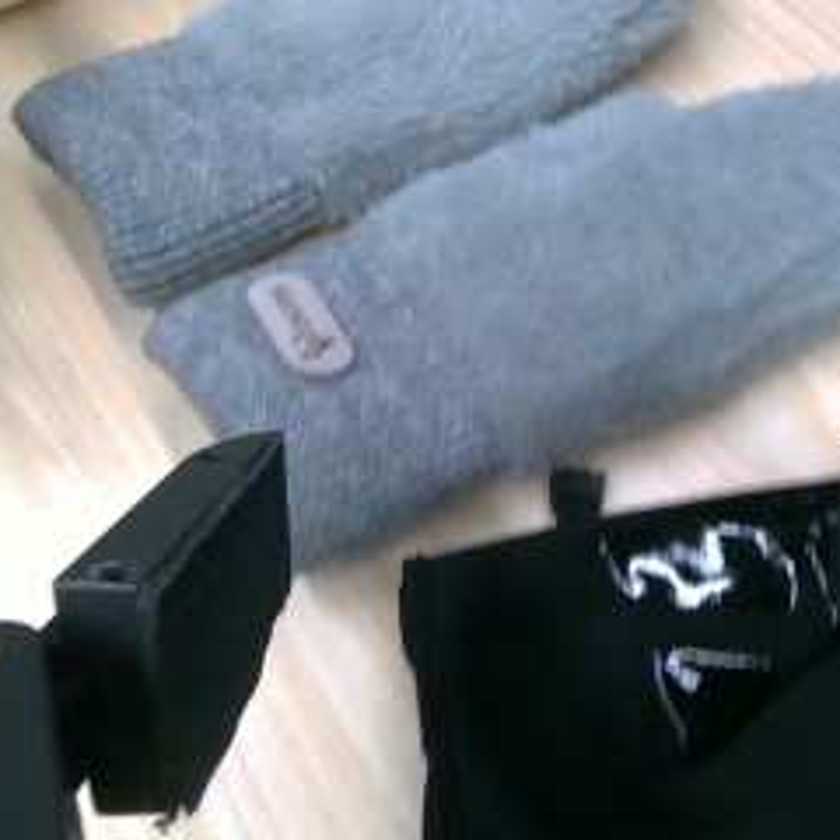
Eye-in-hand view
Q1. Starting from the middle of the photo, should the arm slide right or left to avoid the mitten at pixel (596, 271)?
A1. Left

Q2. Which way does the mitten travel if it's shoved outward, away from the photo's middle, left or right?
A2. Right

